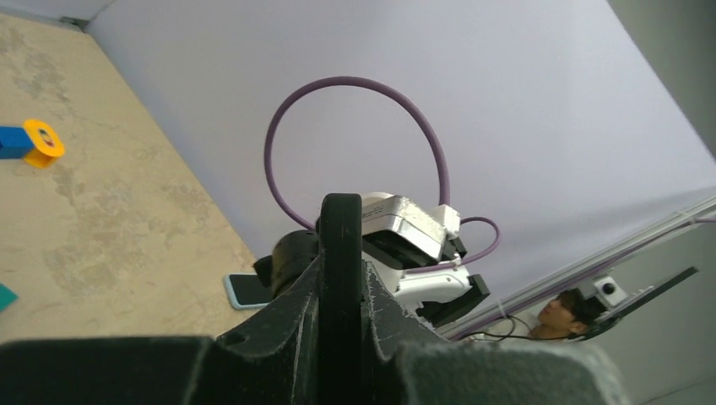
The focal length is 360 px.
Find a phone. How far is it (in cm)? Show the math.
Position in the image: (249, 295)
Edge pixels: (248, 273), (248, 309)
Apparent span = 309 - 273 = 36 px
Physical span ≈ 7.8 cm
Depth = focal length * physical span / apparent span = 360 * 7.8 / 36 = 78.0 cm
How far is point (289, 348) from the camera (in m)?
0.066
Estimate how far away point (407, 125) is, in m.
0.771
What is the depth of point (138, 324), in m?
0.521
